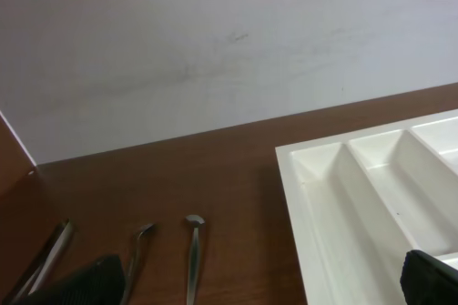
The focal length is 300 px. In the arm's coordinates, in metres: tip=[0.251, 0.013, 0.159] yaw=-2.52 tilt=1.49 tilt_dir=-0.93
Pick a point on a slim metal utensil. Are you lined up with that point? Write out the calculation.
Slim metal utensil: pixel (194, 218)
Where the gripper would land, going straight down: below the picture
Offset right in the picture ≈ -0.128 m
Offset up in the picture ≈ 0.233 m
Picture right, in the arm's axes = (cos(yaw), sin(yaw)) = (cos(-2.52), sin(-2.52)) = (-0.813, -0.582)
Picture up, in the arm's axes = (-sin(yaw), cos(yaw)) = (0.582, -0.813)
Move = offset right · picture right + offset up · picture up = -0.128 · (-0.813, -0.582) + 0.233 · (0.582, -0.813) = (0.240, -0.115) m
Target = tip + move = (0.251, 0.013) + (0.240, -0.115) = (0.491, -0.102) m
Length of the move = √(0.240² + (-0.115)²) = 0.266 m
Lined up (within 0.02 m)? 0.266 ≥ 0.02, so no
